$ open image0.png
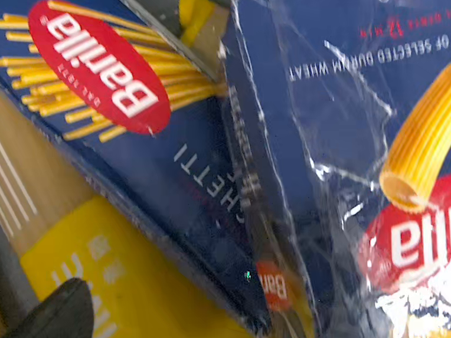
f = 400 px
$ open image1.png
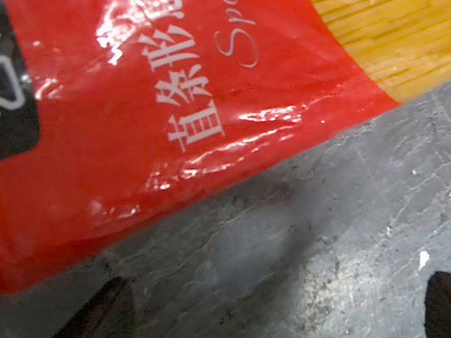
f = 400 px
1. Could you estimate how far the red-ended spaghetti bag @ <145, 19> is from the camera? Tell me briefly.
8.2 cm or so.
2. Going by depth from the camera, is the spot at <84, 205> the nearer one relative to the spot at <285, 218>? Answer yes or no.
Yes
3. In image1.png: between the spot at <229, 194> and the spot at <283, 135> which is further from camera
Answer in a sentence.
The spot at <229, 194> lies farther out.
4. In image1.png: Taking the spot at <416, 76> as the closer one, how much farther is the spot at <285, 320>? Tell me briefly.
By about 2.2 cm.
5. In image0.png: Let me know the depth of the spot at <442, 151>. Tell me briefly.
14.3 cm, roughly.
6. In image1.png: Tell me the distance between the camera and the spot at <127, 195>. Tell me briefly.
Around 8.6 cm.
